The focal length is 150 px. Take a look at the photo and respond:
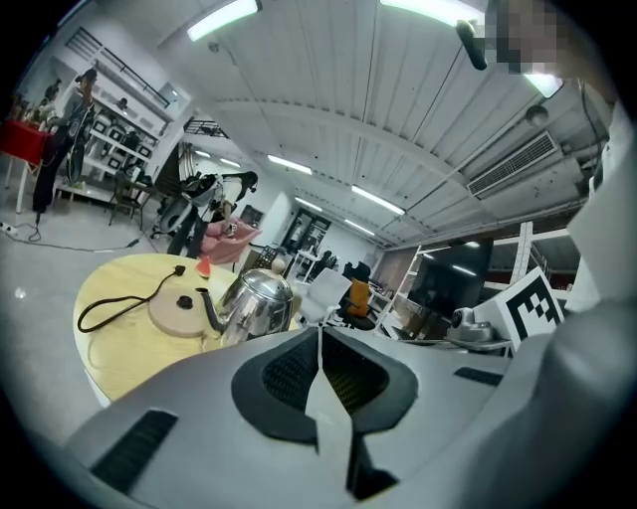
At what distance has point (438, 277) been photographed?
4.544 feet

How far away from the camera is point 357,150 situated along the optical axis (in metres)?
2.313

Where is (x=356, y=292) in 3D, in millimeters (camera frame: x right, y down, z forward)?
(517, 540, 2003)

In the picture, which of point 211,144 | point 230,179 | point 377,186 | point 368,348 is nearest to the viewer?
point 368,348

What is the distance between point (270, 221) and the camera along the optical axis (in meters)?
4.961

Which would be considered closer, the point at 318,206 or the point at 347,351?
the point at 347,351

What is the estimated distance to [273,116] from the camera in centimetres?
224.1

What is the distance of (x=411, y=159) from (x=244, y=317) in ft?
8.131

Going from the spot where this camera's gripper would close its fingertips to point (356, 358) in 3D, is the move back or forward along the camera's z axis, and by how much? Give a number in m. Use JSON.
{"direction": "back", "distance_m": 0.037}

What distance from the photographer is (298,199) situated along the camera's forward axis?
196.49 inches

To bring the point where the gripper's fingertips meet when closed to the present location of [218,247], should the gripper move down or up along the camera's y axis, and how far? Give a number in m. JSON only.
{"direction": "up", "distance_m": 0.132}

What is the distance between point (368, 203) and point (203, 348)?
4326 millimetres

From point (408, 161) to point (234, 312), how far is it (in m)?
2.777

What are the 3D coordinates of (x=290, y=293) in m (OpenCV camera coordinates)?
(-0.052, 0.072, 0.263)

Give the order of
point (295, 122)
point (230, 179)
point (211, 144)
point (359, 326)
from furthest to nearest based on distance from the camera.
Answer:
point (211, 144), point (295, 122), point (359, 326), point (230, 179)

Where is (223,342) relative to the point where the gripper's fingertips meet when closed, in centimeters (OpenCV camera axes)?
(-15.4, 8.3, 7.7)

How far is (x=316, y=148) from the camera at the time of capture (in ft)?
9.264

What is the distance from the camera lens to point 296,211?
5061 millimetres

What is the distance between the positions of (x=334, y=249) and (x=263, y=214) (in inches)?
108.48

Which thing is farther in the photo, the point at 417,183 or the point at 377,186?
the point at 377,186

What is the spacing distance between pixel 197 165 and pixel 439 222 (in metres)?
8.193

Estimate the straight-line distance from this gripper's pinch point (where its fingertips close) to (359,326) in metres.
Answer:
1.947

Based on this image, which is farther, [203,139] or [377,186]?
[203,139]

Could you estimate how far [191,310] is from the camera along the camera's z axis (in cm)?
25.8

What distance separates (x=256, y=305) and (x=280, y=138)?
13.016ft

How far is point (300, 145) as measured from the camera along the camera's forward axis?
2940mm

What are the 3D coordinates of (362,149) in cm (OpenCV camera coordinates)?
(75.1, -180.6, 223.9)
